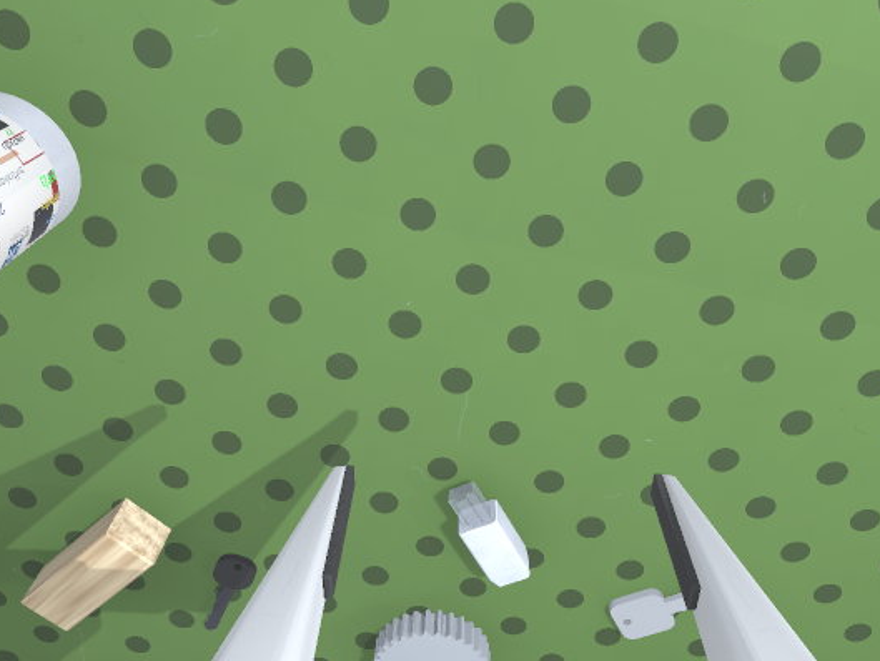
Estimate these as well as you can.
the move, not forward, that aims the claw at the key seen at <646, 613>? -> right 7.6cm and down 18.2cm
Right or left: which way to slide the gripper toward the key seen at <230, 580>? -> left
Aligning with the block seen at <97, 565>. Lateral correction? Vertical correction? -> left 15.9cm and down 14.2cm
